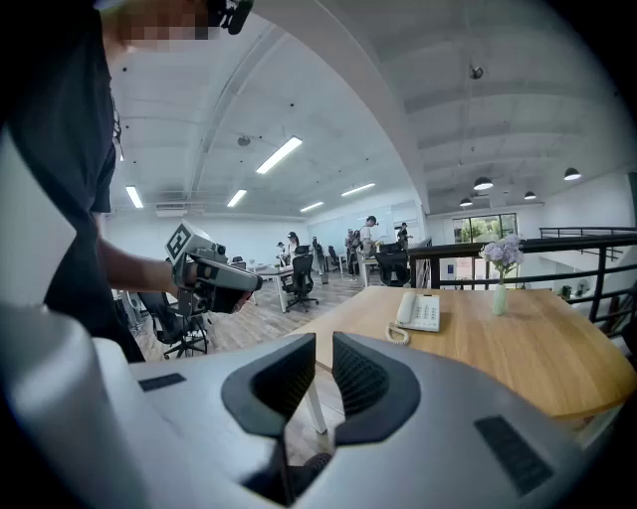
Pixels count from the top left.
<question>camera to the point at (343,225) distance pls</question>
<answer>Estimated at 5.67 m.</answer>
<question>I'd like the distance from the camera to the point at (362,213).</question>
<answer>The point at (362,213) sits about 5.40 m away.</answer>
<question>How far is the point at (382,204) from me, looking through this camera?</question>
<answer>Approximately 5.04 m.</answer>
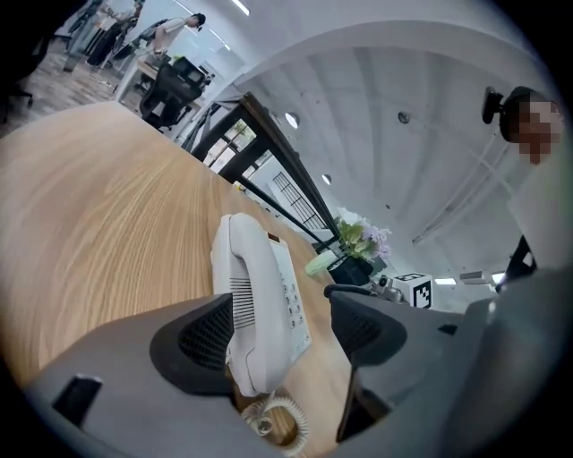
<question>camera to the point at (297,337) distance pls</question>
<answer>Estimated at 0.18 m.</answer>
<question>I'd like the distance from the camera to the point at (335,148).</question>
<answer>The point at (335,148) sits about 4.52 m away.</answer>
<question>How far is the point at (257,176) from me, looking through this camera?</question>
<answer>Approximately 6.50 m.</answer>
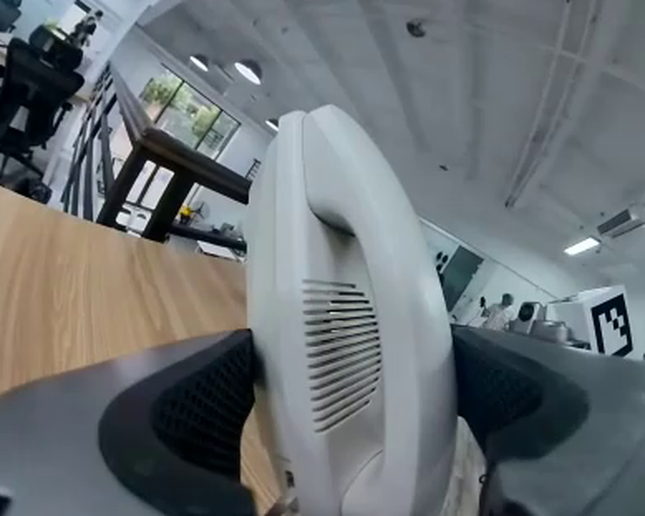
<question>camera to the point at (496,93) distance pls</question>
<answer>Estimated at 2.27 m.</answer>
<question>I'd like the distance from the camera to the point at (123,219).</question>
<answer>The point at (123,219) sits about 4.93 m away.</answer>
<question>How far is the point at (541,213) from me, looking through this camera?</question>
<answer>Approximately 3.82 m.</answer>
